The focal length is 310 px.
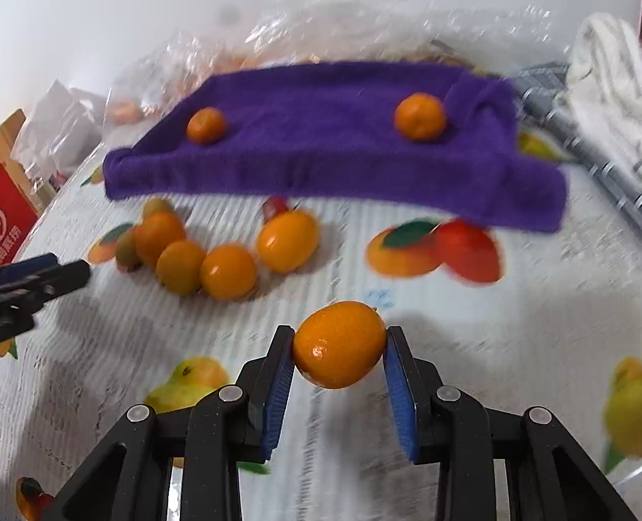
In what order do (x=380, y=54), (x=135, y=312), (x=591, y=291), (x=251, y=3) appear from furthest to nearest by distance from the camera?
(x=251, y=3) → (x=380, y=54) → (x=135, y=312) → (x=591, y=291)

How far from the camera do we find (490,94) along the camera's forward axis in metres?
0.211

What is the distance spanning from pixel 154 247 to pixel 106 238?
102mm

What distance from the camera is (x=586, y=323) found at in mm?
129

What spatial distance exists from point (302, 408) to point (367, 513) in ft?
0.193

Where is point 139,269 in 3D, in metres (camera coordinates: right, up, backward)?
(-0.137, -0.007, -0.207)

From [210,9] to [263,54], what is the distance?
16.9 centimetres

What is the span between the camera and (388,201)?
207 millimetres

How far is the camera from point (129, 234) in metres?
0.202

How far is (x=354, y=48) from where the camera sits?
0.318m

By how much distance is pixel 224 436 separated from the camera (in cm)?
6.3

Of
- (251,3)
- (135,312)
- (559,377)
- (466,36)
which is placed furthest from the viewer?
(251,3)

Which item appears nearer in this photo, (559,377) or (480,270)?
(559,377)

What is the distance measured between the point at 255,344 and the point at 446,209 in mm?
146

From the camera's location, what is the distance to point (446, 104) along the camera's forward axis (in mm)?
252

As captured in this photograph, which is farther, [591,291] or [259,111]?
[259,111]

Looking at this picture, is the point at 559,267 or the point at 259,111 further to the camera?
the point at 259,111

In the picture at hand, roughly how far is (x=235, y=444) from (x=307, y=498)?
7.2 centimetres

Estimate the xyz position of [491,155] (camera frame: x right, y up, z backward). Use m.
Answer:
(0.108, 0.067, -0.169)

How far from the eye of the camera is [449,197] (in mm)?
187

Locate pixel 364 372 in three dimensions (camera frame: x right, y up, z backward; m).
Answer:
(0.015, -0.040, -0.106)

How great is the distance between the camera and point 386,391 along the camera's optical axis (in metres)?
0.134

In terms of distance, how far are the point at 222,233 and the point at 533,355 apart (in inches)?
8.32
